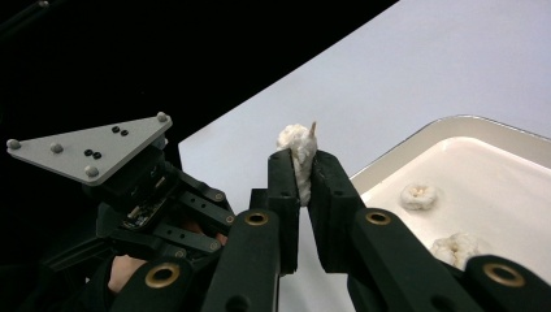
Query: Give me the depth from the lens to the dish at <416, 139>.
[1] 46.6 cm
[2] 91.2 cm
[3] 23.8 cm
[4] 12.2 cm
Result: 3
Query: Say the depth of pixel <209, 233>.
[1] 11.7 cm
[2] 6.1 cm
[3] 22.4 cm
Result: 3
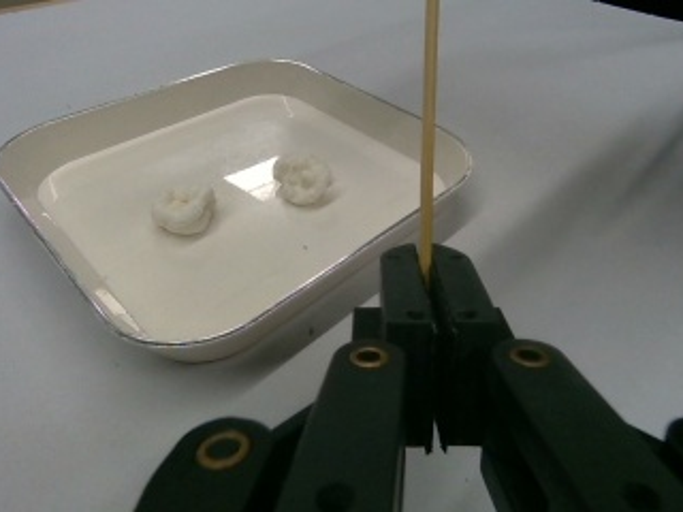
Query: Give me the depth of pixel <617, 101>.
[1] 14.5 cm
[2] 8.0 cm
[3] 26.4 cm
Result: 3
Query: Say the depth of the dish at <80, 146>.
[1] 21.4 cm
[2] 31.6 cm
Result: 1
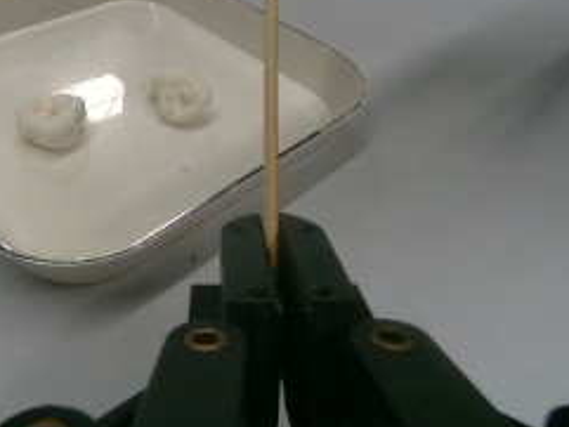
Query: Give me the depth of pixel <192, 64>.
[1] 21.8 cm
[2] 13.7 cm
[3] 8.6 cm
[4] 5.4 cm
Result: 1
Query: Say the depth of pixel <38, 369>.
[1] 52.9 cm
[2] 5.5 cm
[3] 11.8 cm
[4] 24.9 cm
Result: 3
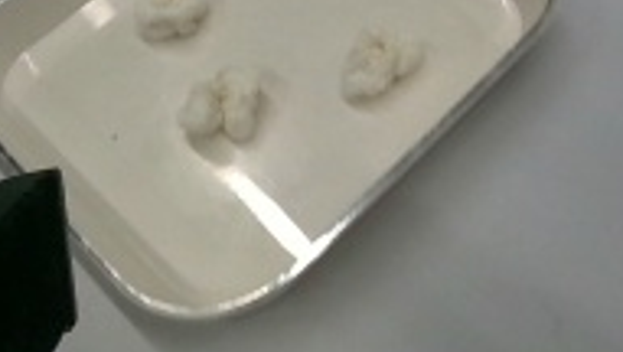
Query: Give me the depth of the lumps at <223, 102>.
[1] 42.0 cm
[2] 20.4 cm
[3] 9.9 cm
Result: 2
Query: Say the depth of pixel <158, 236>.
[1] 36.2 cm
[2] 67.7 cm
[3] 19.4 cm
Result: 3
